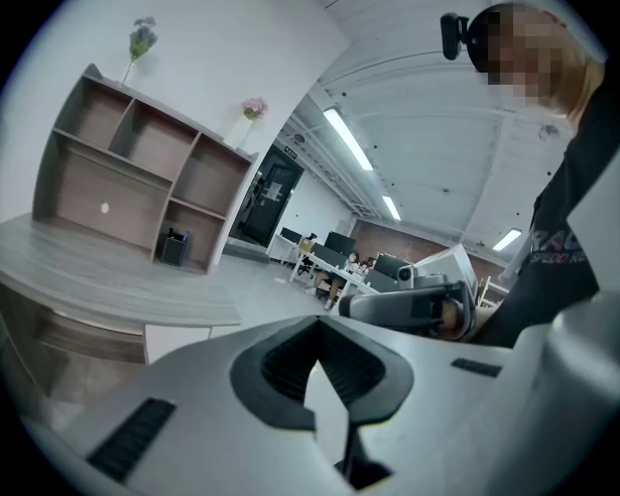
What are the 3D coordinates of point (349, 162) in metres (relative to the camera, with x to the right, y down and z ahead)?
(0.556, -1.216, 1.951)

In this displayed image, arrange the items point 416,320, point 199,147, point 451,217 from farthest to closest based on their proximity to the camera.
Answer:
point 451,217
point 199,147
point 416,320

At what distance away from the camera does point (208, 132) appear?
300 mm

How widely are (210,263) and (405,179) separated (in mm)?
2230

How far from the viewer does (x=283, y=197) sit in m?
2.569

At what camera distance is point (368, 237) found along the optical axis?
3503mm

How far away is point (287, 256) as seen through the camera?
2.911 m

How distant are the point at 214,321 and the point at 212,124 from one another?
1.847ft

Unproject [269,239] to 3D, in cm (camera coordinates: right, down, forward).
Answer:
(-71.5, -15.0, 265.1)

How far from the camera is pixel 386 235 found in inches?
127.78

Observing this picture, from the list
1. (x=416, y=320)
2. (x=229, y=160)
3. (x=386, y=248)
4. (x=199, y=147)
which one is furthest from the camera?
(x=386, y=248)

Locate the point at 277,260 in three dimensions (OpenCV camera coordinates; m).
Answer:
(-0.607, 0.239, 2.831)

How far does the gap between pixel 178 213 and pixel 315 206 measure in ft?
8.808

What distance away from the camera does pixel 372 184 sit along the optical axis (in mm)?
2240

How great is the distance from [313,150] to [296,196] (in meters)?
0.854

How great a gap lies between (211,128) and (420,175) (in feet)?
6.642

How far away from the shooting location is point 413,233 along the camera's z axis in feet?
9.348

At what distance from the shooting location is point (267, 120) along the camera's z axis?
45.9cm

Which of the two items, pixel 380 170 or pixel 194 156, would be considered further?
pixel 380 170

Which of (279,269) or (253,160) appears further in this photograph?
(279,269)

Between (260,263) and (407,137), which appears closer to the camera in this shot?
(407,137)

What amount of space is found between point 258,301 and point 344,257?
100.1 centimetres

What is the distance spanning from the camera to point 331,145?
68.44 inches
